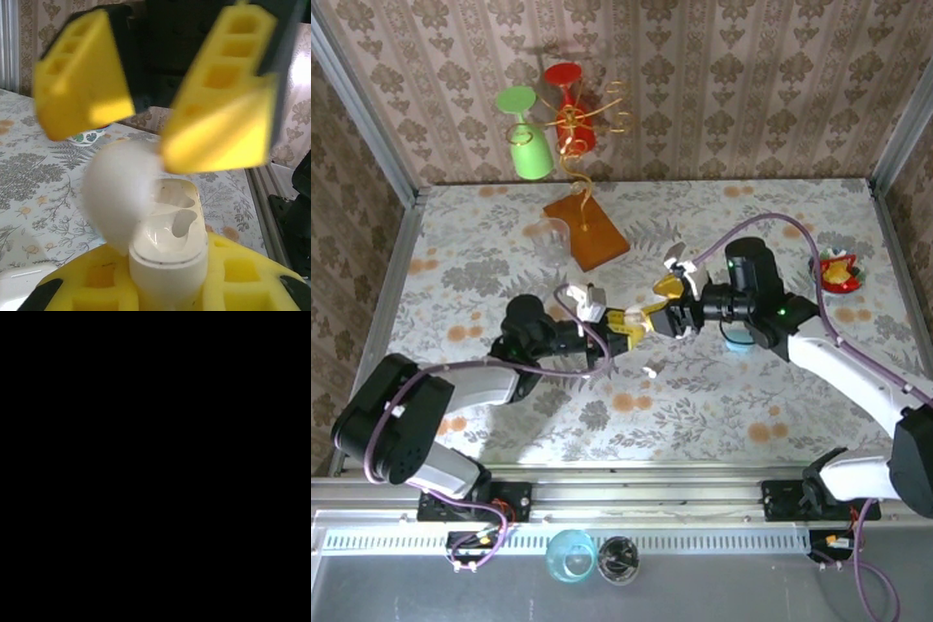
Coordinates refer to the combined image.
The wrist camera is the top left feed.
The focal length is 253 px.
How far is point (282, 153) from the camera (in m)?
0.713
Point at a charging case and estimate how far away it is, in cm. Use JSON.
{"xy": [167, 259], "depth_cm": 5.6}
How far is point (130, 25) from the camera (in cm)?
14.7
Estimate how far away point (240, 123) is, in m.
0.074
